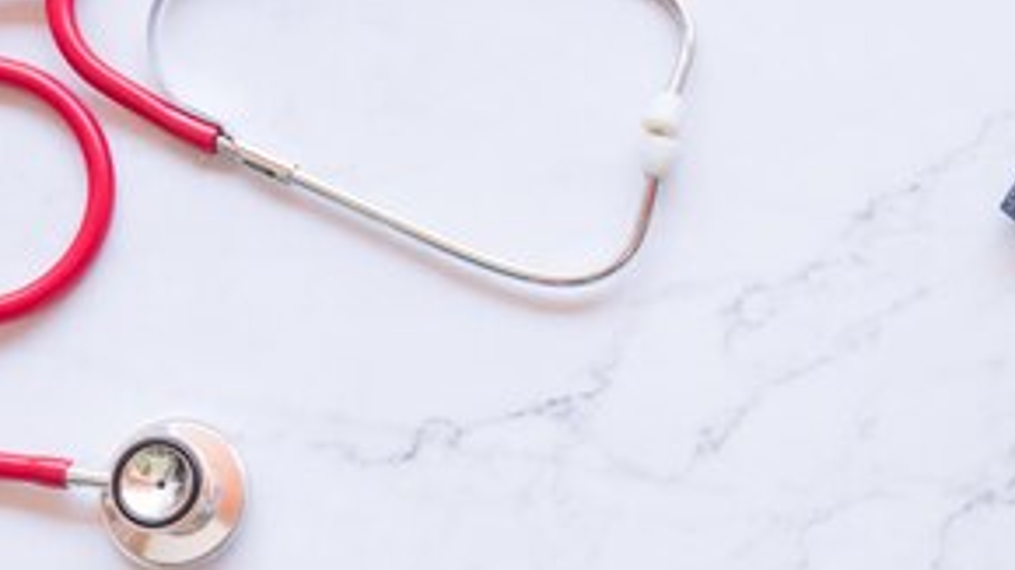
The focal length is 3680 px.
(1) width of the stethoscope chest piece (metres)? Use a full sentence.
Solution: To grasp the stethoscope chest piece, the gripper must open about 0.046 m.
(2) The stethoscope chest piece — depth (metres)? Use a full sentence.
Solution: The distance between the camera and the stethoscope chest piece comes out to 1.113 m.
